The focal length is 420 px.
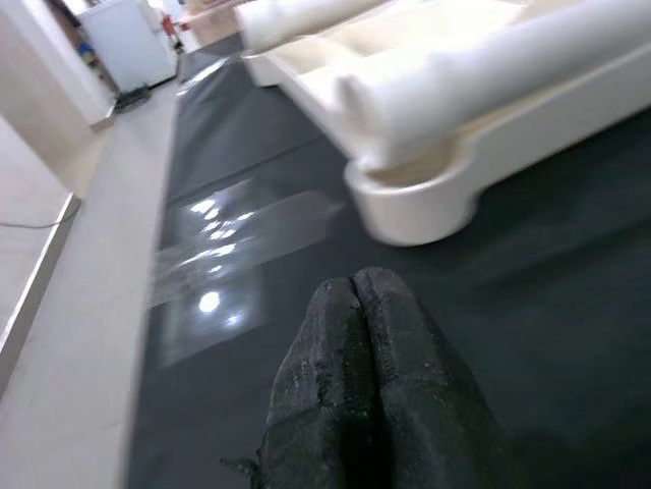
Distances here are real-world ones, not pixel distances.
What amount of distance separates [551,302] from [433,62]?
10.2 centimetres

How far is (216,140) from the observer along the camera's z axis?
40.2cm

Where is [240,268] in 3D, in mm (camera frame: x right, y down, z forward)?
(-51, 12, 240)

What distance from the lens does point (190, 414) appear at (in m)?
0.176

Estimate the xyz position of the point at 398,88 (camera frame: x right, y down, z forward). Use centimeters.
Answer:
(2.5, -5.8, 15.1)

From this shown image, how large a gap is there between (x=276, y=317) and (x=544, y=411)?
0.119 m

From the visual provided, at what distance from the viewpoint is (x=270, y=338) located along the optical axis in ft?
0.636

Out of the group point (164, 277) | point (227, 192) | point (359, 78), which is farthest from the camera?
point (227, 192)

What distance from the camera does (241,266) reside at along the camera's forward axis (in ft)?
0.793

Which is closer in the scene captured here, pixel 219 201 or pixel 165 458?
pixel 165 458

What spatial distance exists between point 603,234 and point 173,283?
22.5 cm

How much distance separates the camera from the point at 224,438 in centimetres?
16.2

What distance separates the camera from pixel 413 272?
0.641ft

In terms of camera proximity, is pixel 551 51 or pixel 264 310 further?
pixel 264 310

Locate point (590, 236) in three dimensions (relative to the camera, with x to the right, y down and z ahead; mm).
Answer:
(112, -5, 178)

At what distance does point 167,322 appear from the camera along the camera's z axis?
0.740 feet

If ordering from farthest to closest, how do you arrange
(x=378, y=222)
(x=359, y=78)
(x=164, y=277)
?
(x=164, y=277) > (x=378, y=222) > (x=359, y=78)

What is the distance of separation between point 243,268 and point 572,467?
0.176m

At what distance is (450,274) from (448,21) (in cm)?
28.5

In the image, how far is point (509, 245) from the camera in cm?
18.9

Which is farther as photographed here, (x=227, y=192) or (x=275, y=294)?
(x=227, y=192)

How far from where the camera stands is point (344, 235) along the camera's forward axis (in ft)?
0.760

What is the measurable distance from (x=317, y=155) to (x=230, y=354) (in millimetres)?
172
